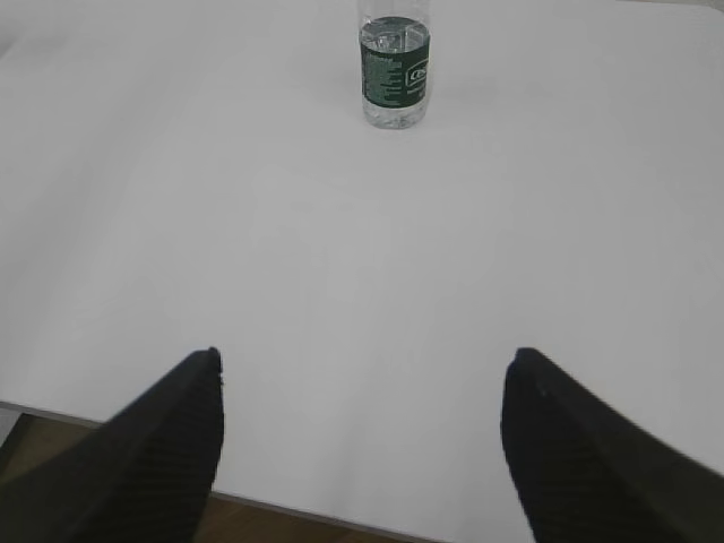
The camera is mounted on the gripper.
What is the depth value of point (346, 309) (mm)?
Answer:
The camera is 395 millimetres from point (346, 309).
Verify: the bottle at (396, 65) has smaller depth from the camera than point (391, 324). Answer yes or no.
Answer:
no
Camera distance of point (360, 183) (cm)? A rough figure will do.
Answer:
About 47 centimetres from the camera.
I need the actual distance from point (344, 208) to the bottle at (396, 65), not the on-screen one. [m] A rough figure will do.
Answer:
About 0.13 metres.
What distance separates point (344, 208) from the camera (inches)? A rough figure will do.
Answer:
Approximately 18 inches.
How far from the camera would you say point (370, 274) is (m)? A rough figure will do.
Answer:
Roughly 0.41 metres.
